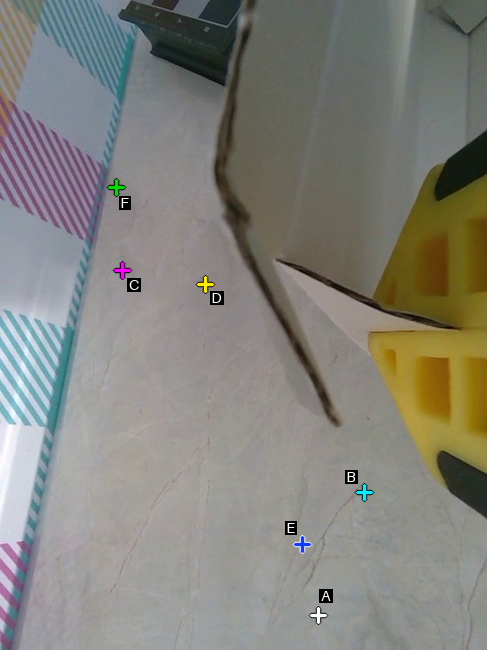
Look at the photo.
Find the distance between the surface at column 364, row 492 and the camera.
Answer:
17.7 cm
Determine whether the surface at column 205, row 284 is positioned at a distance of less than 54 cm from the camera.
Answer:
Yes
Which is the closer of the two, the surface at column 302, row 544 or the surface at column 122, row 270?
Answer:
The surface at column 302, row 544
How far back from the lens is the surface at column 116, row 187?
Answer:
35.9 cm
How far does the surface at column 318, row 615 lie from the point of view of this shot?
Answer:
17.3 cm
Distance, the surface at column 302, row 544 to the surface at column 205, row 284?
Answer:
16.2 cm
